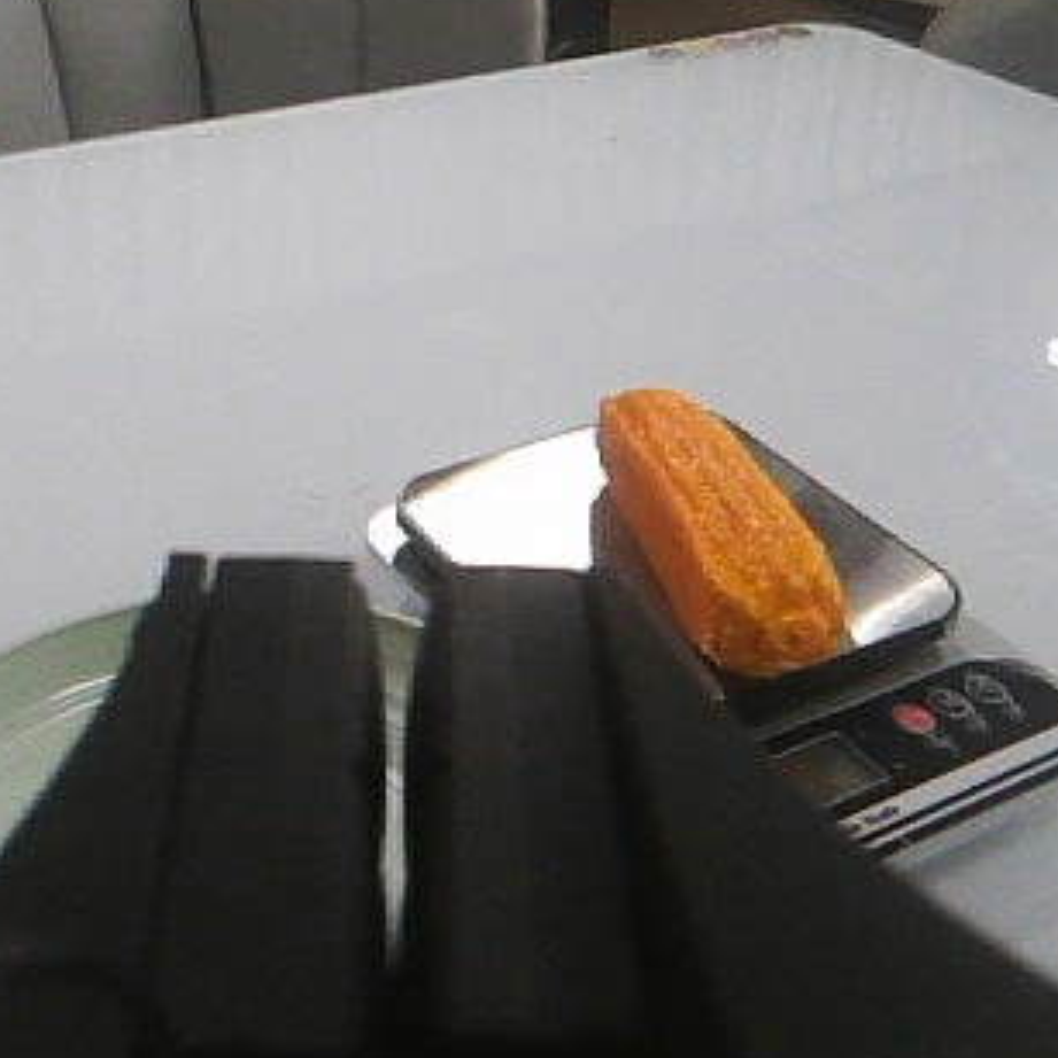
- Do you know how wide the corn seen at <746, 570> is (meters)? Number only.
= 0.044
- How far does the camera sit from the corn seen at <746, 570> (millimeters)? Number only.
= 465
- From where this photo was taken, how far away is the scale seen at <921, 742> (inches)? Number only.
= 18.8
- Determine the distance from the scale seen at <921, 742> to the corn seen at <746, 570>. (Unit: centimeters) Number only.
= 7.4
